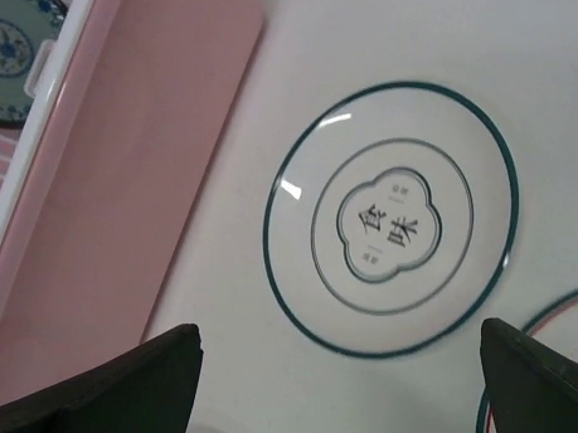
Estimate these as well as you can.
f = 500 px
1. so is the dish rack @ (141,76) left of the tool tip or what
Yep
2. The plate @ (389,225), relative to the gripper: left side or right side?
Right
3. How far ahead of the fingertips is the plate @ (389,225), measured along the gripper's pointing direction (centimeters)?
14.8 centimeters
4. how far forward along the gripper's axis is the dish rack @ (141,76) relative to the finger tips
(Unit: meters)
0.228 meters
